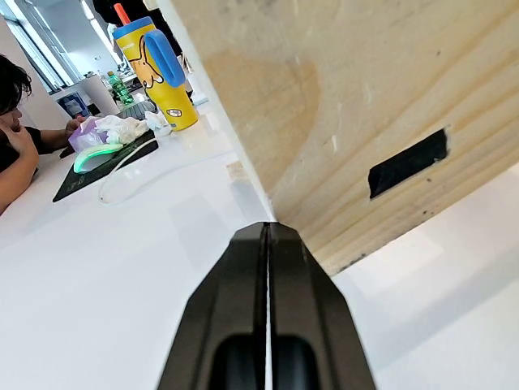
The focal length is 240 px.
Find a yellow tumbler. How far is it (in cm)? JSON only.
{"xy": [147, 48], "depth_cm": 47.5}
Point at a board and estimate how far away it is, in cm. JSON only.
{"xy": [328, 87], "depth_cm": 7.7}
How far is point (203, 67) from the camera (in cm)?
6.8
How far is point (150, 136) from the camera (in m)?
0.644
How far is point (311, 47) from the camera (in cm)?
7.2
